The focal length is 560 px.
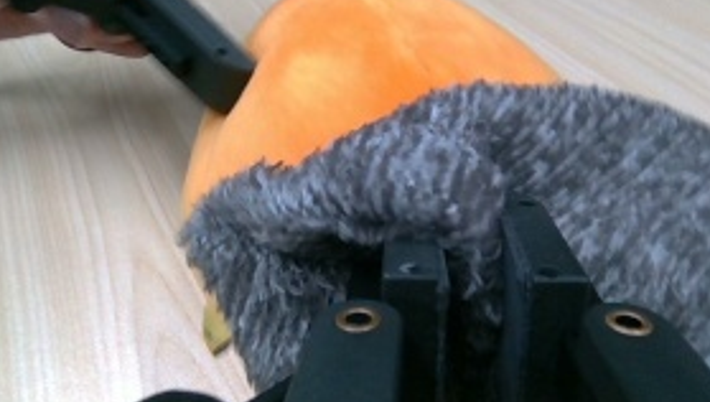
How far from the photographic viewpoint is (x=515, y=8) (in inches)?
13.78

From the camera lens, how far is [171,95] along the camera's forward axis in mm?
307

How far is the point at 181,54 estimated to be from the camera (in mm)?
163

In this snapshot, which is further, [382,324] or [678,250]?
[678,250]

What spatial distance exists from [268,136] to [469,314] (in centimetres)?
7.4

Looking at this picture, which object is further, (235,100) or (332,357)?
(235,100)

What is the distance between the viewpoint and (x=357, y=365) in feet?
0.201

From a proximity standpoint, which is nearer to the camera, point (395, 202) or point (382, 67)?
point (395, 202)

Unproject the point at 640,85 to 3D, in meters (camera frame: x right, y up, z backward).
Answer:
(0.152, 0.062, -0.282)

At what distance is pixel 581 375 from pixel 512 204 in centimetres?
3.3

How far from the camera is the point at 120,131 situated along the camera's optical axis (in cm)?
28.7

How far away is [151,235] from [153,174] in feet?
0.128

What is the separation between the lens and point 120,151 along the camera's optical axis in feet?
0.906

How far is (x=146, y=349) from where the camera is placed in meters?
0.197

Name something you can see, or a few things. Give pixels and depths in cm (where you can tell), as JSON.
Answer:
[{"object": "cloth", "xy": [629, 179], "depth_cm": 11.0}, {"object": "ball", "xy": [362, 39]}]

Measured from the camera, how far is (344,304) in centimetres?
7.2

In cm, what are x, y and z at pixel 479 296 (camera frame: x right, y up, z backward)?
(2.0, -1.5, -8.5)

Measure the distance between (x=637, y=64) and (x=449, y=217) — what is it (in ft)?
0.874
